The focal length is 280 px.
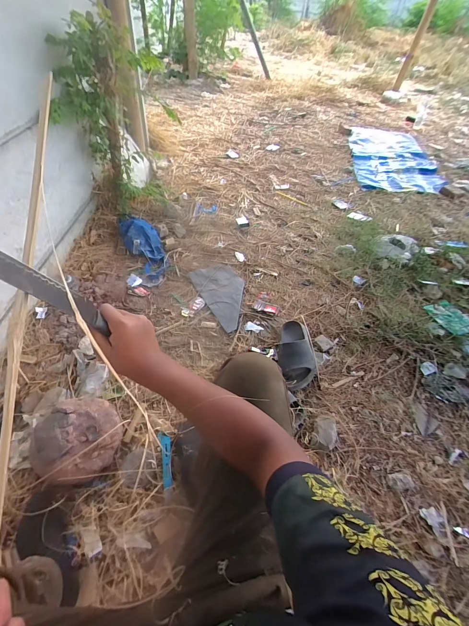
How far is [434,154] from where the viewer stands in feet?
6.494

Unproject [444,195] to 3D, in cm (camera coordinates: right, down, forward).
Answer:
(116.7, -65.2, 157.2)

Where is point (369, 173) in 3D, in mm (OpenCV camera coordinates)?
(878, -903, 1832)

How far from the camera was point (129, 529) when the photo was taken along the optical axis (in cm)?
67.6

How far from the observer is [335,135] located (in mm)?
2217

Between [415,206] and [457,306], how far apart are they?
809 mm

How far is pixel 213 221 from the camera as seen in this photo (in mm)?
1590

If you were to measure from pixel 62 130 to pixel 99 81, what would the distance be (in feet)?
0.833

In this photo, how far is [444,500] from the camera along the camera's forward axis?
2.213 feet

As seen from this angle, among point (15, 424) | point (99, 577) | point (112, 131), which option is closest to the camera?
point (99, 577)

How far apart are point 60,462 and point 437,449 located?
981 mm

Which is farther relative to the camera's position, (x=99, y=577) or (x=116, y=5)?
(x=116, y=5)

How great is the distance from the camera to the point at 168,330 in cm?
111.7

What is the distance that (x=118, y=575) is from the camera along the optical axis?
62.7 cm

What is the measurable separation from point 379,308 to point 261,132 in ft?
6.468

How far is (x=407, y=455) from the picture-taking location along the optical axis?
75.9 centimetres

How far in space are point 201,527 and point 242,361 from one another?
25.1cm

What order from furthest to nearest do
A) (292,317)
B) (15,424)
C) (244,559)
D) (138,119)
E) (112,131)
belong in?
1. (138,119)
2. (112,131)
3. (292,317)
4. (15,424)
5. (244,559)

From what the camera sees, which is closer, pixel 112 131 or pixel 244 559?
pixel 244 559

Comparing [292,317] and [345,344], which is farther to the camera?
[292,317]

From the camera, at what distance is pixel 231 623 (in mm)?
293

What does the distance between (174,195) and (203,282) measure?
2.584 ft

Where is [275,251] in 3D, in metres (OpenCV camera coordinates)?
(0.200, -0.304, 1.396)
